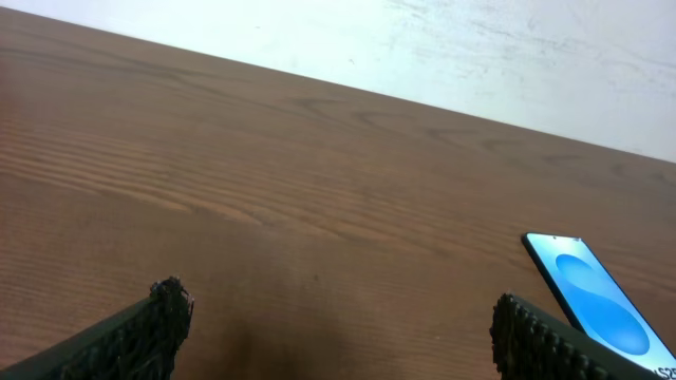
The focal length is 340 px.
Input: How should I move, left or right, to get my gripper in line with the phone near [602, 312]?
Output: right
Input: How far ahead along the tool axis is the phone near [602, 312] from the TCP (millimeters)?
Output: approximately 151 mm
